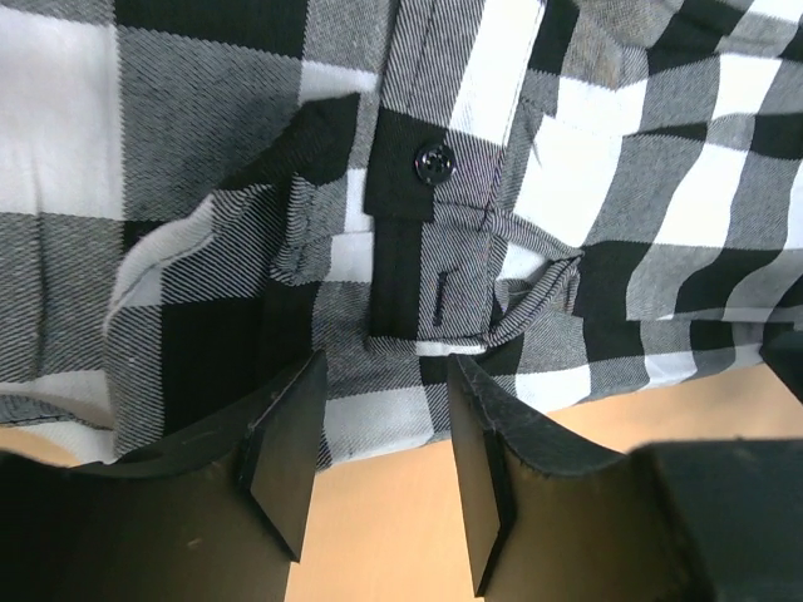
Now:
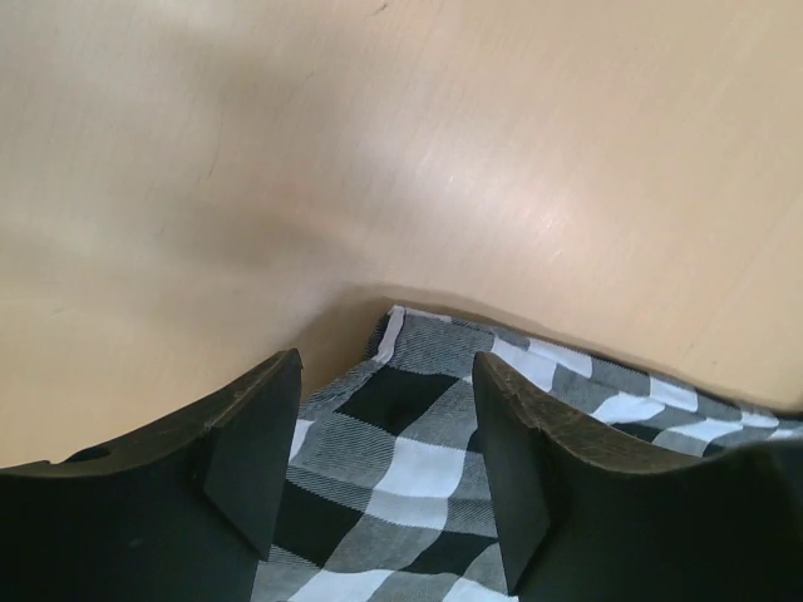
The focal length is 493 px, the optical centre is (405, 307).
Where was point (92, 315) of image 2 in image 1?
out of view
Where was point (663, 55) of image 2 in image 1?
out of view
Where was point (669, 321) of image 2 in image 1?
out of view
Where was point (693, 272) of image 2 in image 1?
out of view
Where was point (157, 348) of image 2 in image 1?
out of view
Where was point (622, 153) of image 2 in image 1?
out of view
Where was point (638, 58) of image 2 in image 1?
out of view
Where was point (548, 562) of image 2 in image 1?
on the gripper
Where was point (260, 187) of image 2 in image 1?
out of view
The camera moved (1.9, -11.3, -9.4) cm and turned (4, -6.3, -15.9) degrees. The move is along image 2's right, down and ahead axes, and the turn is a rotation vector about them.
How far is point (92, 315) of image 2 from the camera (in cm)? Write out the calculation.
In image 1: out of view, so can't triangulate
Depth by eye ~ 16.7 cm
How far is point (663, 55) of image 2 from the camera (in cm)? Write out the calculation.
In image 1: out of view, so can't triangulate
Depth by eye ~ 18.7 cm
